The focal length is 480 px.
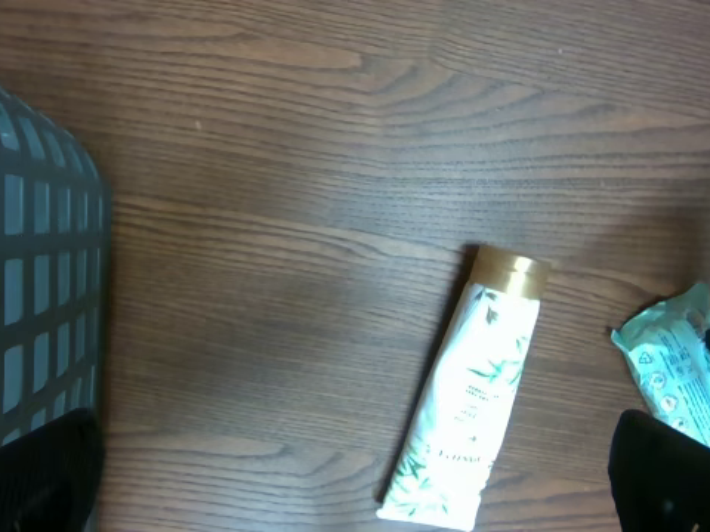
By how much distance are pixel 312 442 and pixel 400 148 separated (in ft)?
0.726

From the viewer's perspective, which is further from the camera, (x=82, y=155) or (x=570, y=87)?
(x=570, y=87)

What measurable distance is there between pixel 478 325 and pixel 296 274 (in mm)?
129

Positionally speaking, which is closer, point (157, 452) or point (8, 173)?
point (8, 173)

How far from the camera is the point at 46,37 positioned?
1.035 feet

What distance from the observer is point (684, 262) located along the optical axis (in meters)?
0.360

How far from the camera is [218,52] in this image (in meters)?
0.324

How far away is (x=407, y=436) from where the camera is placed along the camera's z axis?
0.348m

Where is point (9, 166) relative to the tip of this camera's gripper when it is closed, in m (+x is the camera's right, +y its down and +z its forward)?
(-0.138, -0.074, 0.096)

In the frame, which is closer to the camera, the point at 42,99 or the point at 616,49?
the point at 42,99

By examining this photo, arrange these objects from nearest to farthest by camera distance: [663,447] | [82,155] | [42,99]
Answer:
[663,447]
[82,155]
[42,99]

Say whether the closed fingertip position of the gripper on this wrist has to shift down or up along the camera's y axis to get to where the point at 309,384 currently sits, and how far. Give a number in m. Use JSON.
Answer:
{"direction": "down", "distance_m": 0.052}

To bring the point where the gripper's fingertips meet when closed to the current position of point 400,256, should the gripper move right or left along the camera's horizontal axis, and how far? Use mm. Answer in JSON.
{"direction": "right", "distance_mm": 34}

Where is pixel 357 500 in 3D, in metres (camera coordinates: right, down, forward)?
(0.002, 0.175, 0.356)

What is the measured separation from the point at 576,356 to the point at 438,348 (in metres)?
0.105

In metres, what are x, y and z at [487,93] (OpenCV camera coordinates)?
(0.093, -0.122, 0.339)

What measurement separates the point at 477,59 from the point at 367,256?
0.158 m

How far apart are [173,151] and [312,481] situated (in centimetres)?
25.6

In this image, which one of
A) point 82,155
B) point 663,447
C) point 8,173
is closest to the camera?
point 663,447

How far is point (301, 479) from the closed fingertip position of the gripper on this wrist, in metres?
0.288

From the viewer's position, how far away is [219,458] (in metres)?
0.347

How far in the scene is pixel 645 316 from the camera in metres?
0.359

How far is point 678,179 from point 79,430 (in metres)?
0.406

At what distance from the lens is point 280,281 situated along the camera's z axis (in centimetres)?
33.9

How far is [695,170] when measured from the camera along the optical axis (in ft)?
1.165

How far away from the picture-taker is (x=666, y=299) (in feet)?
1.185

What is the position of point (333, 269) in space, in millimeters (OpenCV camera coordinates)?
(-15, 3, 341)
